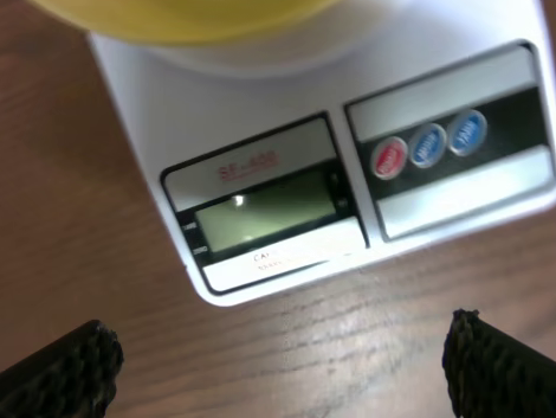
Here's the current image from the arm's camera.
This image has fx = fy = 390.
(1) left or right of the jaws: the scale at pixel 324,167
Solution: right
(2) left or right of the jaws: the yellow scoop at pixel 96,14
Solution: left
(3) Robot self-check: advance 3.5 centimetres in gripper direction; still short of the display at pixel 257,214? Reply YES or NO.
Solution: YES
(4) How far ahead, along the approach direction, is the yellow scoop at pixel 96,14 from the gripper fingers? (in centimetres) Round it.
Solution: 3
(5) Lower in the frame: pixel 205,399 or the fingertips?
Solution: pixel 205,399
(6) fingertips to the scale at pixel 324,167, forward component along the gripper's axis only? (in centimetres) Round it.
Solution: 6
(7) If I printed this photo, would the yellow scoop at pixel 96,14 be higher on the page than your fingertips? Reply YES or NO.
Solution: YES
